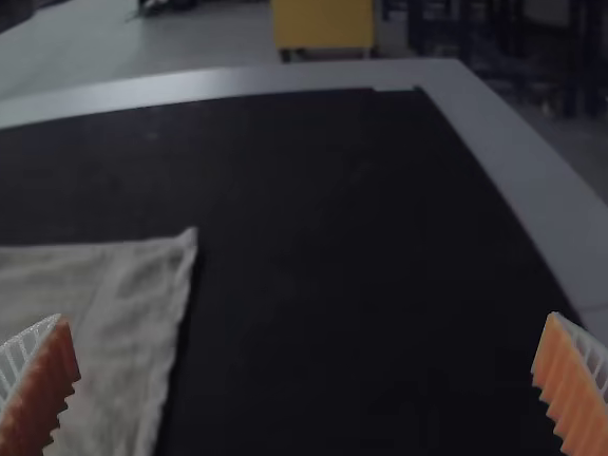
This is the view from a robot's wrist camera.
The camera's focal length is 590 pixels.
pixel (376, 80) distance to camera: 97.6 centimeters
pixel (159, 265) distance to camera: 48.7 centimeters
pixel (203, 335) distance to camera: 40.5 centimeters
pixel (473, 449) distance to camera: 29.8 centimeters
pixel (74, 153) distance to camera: 76.1 centimeters
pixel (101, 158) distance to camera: 73.2 centimeters
